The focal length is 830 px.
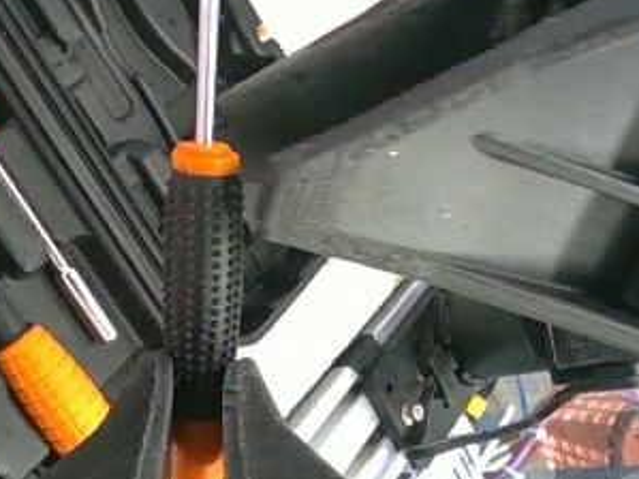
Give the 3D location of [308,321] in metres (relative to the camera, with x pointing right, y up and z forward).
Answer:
(-0.007, -0.045, 0.457)

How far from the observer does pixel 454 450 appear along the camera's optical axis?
518mm

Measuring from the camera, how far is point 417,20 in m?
0.16

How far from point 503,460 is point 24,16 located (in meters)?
0.42

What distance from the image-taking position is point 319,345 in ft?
1.51

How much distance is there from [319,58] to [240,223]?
38mm

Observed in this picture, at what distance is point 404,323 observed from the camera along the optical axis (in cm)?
50.8

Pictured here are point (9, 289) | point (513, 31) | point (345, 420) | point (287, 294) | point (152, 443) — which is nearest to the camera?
point (152, 443)

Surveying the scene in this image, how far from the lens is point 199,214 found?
0.414ft

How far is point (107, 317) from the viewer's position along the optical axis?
13.16 inches

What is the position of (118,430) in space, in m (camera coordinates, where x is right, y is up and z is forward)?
(-0.026, -0.024, 0.103)

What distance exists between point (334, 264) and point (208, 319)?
35.7 centimetres

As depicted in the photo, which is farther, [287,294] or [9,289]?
[287,294]

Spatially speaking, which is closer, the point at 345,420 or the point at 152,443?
the point at 152,443

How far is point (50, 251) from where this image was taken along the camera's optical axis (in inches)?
12.40

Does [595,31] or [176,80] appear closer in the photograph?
[595,31]

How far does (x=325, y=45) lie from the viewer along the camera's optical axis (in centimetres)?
15.3

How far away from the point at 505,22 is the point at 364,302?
0.34 metres

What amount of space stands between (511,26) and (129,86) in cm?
25.5

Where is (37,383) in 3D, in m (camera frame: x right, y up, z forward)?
(-0.102, -0.052, 0.290)

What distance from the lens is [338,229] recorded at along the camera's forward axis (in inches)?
5.10

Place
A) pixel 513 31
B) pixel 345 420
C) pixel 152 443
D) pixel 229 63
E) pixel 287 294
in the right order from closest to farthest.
pixel 152 443 → pixel 513 31 → pixel 287 294 → pixel 229 63 → pixel 345 420

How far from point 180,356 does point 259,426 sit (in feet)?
0.10
